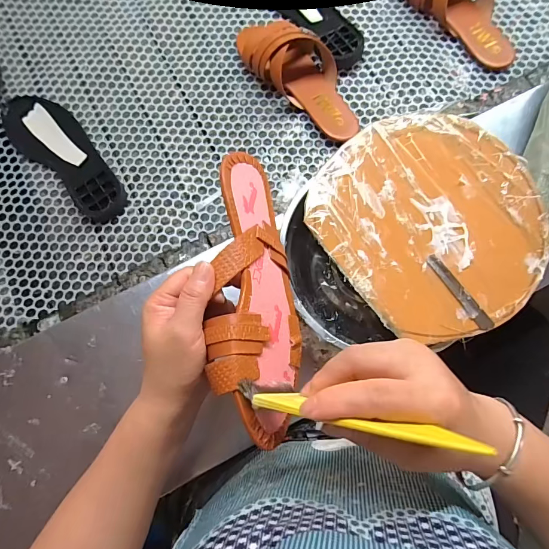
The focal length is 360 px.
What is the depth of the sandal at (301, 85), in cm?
49.7
